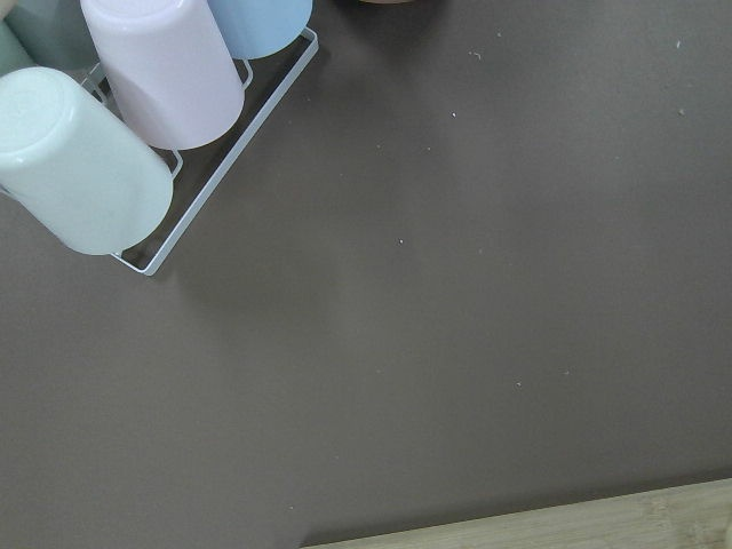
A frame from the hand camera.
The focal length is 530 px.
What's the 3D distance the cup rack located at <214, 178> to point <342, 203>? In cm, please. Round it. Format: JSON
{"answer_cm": 10}
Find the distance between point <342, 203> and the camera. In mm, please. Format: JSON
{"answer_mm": 401}
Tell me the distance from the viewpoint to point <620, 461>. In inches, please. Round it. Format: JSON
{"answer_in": 15}
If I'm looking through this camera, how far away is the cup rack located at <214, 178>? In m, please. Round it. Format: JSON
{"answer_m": 0.39}
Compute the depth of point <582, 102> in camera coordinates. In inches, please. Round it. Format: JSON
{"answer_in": 16}
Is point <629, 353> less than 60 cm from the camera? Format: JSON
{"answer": true}
